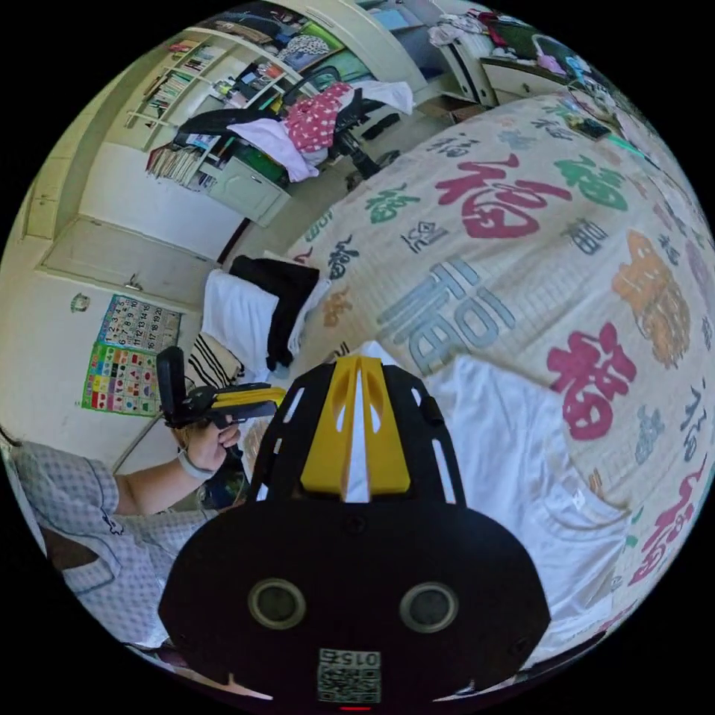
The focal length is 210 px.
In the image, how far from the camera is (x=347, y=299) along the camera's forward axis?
12.41 inches

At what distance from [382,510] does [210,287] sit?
48.9cm

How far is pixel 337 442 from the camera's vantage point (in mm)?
71

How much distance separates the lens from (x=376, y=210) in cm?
32.3

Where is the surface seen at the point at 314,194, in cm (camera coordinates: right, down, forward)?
(-30.1, -113.8, 119.8)

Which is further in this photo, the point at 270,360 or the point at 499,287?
the point at 270,360

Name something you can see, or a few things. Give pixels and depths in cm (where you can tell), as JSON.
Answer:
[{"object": "chair", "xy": [357, 154]}, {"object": "white t-shirt", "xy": [507, 461], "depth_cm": 16.4}]

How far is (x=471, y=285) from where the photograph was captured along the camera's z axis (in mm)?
216

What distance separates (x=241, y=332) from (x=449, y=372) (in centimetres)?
32.9

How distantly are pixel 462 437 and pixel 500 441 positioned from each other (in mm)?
41

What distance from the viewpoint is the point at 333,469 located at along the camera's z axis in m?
0.06

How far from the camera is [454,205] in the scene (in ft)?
0.81

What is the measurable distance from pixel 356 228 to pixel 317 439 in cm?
37.2

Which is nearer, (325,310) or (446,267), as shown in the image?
(446,267)

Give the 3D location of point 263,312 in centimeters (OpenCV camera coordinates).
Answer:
(-14.6, -7.1, 30.4)

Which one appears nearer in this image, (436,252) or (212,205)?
(436,252)

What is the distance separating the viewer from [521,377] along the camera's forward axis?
17.2cm

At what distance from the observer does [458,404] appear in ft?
0.67
